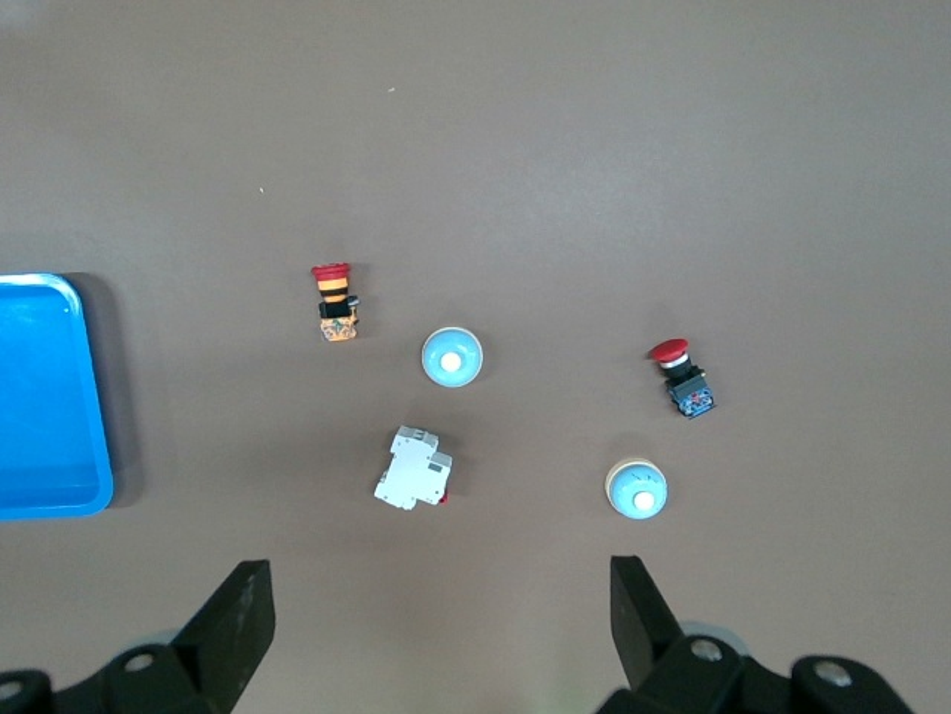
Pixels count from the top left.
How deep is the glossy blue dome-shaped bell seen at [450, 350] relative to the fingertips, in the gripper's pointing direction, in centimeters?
42 cm
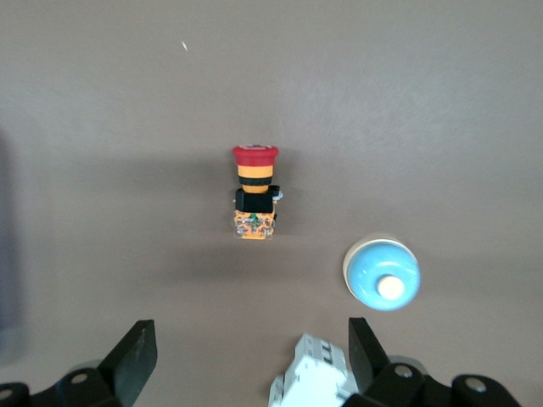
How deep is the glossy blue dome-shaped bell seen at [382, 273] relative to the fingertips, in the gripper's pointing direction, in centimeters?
10 cm
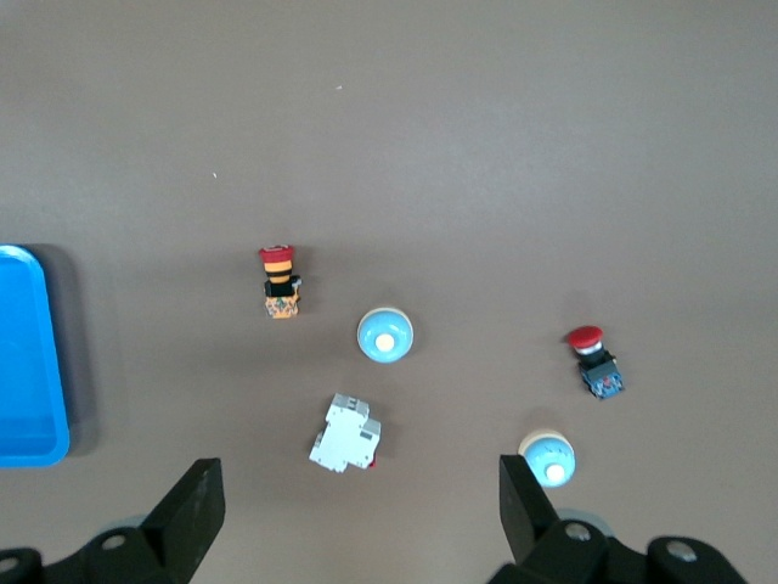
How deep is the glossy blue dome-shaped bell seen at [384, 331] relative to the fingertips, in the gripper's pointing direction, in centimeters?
35 cm
